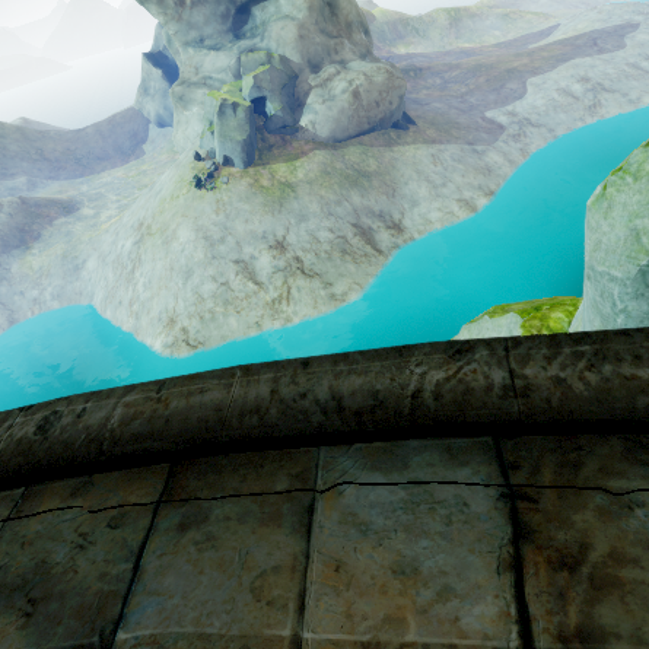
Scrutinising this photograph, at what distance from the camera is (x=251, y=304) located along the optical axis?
90.0 feet

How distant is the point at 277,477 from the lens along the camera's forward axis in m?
1.29

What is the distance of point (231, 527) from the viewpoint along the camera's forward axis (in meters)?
1.22

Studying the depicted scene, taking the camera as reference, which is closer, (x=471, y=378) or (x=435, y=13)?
(x=471, y=378)

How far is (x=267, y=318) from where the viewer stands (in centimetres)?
2714

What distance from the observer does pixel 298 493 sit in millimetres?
1236

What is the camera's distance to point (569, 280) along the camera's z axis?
2701 cm

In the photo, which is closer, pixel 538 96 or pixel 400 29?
pixel 538 96

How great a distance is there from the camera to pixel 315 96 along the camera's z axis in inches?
1226

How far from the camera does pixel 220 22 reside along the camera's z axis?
3436 centimetres

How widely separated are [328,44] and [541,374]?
124ft

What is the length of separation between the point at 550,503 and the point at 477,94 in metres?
46.4

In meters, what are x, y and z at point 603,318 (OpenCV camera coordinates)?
(2.11, -0.05, 3.45)

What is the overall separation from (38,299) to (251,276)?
19.5 meters

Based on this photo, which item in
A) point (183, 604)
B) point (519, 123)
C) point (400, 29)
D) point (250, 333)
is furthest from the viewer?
point (400, 29)

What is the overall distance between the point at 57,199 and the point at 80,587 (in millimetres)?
51122

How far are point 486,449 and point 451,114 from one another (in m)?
40.7

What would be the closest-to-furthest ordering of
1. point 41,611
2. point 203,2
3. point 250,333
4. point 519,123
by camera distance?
point 41,611, point 250,333, point 203,2, point 519,123

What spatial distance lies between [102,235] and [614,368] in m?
40.0

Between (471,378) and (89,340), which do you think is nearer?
(471,378)

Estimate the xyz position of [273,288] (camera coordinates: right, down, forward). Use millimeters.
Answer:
(-2949, -2243, 27441)

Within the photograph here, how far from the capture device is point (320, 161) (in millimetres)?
30378

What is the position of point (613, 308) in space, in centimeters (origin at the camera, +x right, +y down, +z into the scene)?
(207, -12, 325)
